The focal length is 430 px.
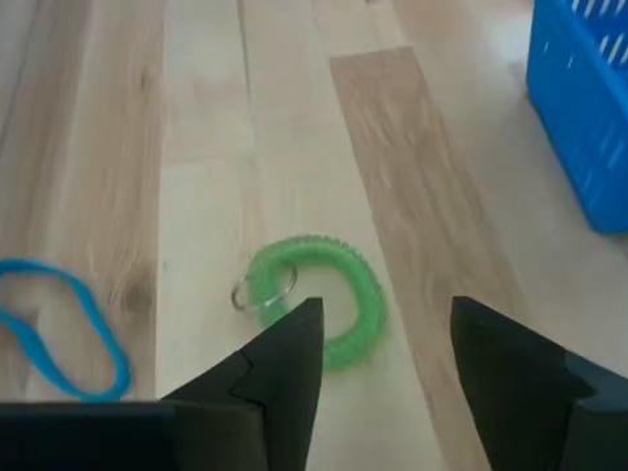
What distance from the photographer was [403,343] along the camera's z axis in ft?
0.475

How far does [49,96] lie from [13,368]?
14.4 centimetres

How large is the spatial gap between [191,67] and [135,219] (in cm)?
9.7

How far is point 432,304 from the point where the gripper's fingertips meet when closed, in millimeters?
49

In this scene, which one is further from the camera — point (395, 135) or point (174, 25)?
point (174, 25)

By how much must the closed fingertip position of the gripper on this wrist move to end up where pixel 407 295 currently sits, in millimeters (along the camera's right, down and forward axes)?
(14, 2, 46)

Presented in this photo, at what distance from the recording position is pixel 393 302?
0.502ft

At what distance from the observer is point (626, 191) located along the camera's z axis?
0.423ft

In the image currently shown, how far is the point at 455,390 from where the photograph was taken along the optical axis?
135mm

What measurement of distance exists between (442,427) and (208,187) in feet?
0.435

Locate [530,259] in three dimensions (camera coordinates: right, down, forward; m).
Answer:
(0.083, 0.009, 0.156)

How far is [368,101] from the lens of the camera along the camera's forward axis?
0.208m

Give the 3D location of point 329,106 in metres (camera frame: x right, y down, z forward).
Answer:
(0.008, -0.063, 0.209)

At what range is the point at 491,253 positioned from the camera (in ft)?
0.522

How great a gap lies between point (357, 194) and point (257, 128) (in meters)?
0.062

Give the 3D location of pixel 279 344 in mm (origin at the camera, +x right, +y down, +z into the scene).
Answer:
(-6, 20, 77)

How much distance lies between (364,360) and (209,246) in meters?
0.076

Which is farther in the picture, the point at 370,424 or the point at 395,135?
the point at 395,135

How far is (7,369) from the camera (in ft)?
0.511

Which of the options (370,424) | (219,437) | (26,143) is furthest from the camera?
(26,143)

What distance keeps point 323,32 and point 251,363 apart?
0.219 m

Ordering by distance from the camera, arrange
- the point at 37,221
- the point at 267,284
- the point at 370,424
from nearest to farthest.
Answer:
the point at 370,424, the point at 267,284, the point at 37,221

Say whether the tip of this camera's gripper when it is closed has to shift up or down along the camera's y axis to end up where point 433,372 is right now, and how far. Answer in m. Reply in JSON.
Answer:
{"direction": "down", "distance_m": 0.026}

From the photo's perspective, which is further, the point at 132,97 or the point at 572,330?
the point at 132,97

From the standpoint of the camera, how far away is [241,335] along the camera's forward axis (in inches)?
6.02

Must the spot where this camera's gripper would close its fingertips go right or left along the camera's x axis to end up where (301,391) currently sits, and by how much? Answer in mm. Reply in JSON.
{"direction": "left", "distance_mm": 23}

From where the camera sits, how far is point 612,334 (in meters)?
0.138
